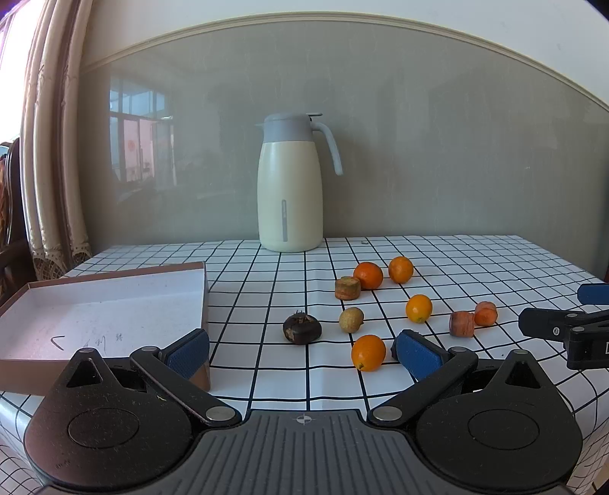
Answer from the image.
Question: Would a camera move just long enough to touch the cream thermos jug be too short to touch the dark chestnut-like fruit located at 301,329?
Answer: no

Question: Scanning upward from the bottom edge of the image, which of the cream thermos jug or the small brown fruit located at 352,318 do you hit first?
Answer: the small brown fruit

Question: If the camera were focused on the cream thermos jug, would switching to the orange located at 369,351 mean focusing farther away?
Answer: no

